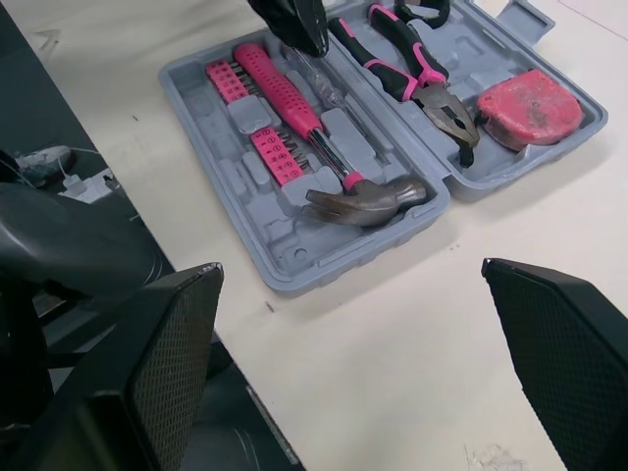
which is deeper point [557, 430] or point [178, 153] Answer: point [178, 153]
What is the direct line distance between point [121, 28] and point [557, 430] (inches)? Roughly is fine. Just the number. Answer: 16
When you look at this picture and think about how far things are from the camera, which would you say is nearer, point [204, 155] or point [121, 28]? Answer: point [204, 155]
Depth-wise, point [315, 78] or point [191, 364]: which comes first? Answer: point [191, 364]
